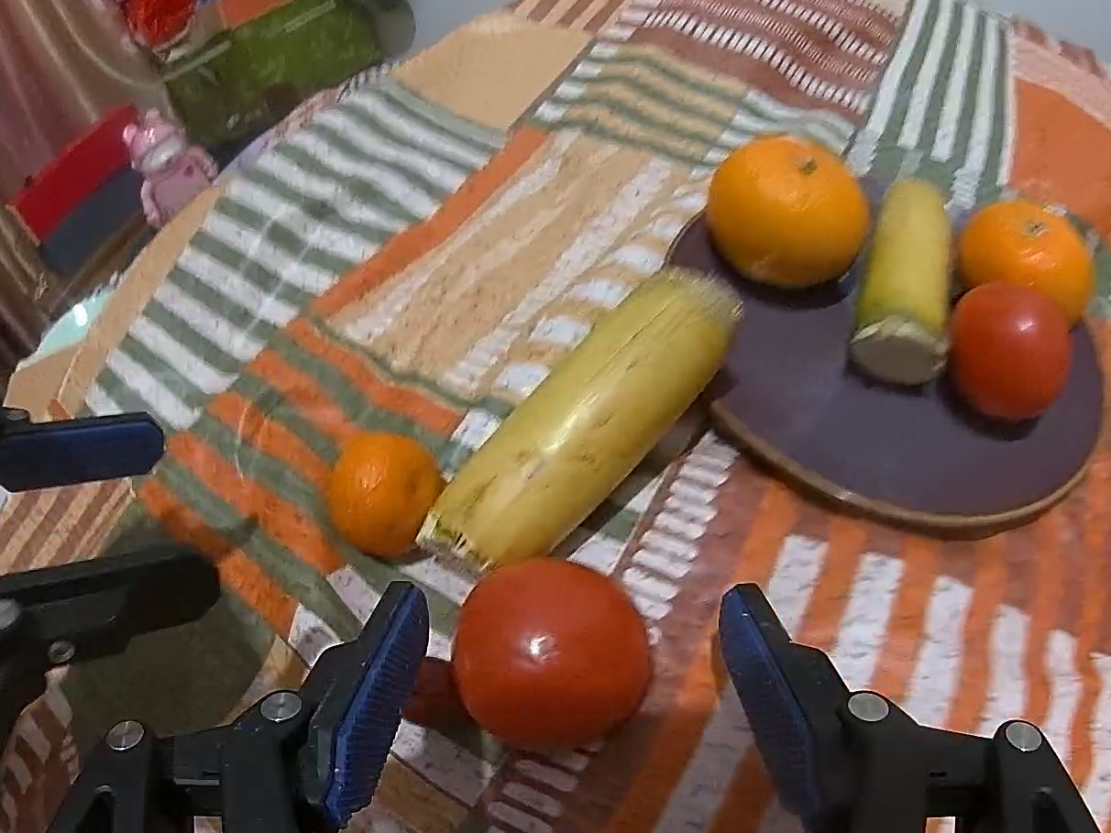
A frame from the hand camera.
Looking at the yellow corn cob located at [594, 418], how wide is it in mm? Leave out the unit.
34
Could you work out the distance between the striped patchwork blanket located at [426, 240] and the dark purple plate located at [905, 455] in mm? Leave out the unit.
240
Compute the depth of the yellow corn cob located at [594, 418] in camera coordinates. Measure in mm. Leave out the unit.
147
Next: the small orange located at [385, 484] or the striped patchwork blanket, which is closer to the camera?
small orange
